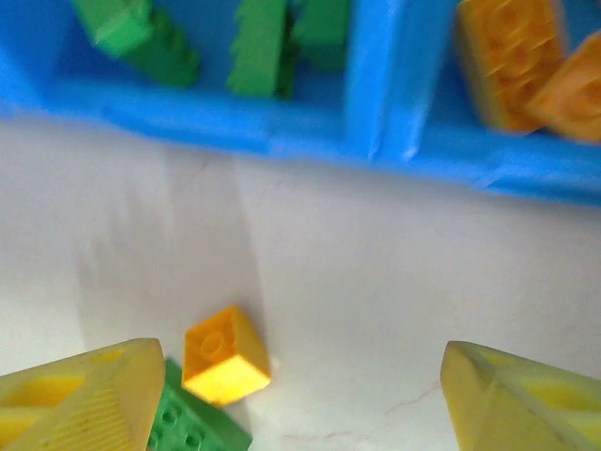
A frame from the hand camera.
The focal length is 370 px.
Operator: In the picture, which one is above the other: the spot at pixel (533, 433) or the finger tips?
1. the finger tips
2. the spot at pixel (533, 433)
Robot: 1. the finger tips
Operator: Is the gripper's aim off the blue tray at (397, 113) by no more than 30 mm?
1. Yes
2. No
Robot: 2. No
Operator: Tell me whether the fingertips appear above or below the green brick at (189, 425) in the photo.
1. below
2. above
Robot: 2. above
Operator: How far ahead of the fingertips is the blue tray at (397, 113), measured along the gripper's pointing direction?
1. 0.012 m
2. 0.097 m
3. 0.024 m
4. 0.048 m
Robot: 4. 0.048 m
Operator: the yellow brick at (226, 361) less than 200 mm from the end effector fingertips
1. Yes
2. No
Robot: 1. Yes
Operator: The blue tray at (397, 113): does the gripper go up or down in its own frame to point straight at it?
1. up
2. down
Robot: 1. up
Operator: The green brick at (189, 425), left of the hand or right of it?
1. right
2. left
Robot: 2. left
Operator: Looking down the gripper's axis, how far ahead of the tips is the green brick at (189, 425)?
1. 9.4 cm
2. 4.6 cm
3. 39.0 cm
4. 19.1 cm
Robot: 2. 4.6 cm
